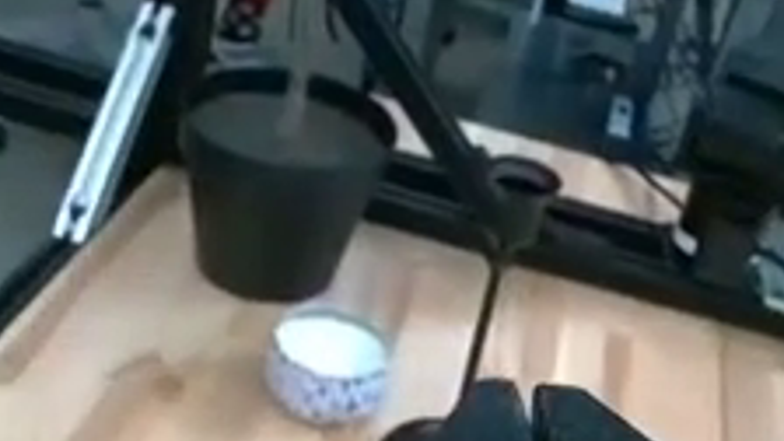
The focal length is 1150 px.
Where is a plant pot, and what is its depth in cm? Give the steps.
Pixel: (281, 187)
Edges: (182, 154), (358, 212)
Span in pixels = sqrt((358 - 182)**2 + (212 - 154)**2) = 185 px
Real span ~ 9.8 cm
Distance = focal length * real span / span in pixels = 1150 * 9.8 / 185 = 60.9 cm
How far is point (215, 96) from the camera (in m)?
0.640
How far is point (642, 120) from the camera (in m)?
2.493
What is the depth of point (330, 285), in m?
0.656
